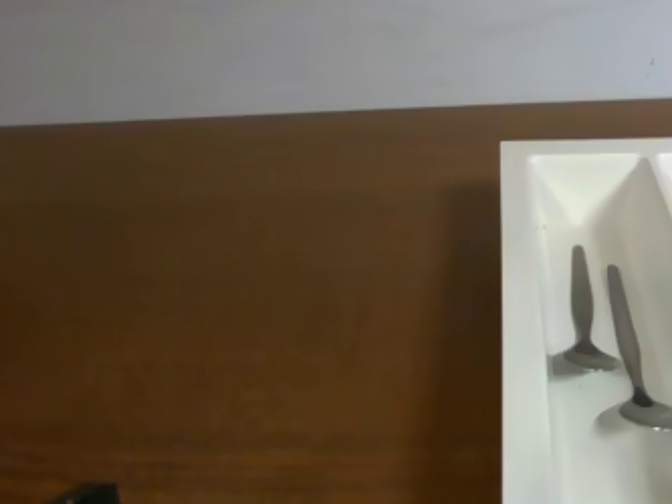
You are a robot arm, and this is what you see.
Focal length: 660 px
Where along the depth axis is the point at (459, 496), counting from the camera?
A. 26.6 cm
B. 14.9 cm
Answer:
A. 26.6 cm
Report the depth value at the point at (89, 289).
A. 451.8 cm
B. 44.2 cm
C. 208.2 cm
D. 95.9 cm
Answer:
B. 44.2 cm
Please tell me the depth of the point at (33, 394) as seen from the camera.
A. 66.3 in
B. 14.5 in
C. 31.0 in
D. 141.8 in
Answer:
B. 14.5 in
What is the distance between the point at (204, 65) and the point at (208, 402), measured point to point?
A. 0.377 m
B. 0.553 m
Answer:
A. 0.377 m
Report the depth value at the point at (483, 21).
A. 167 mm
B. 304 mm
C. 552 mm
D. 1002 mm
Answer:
C. 552 mm
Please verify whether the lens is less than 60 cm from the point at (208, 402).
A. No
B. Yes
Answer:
B. Yes
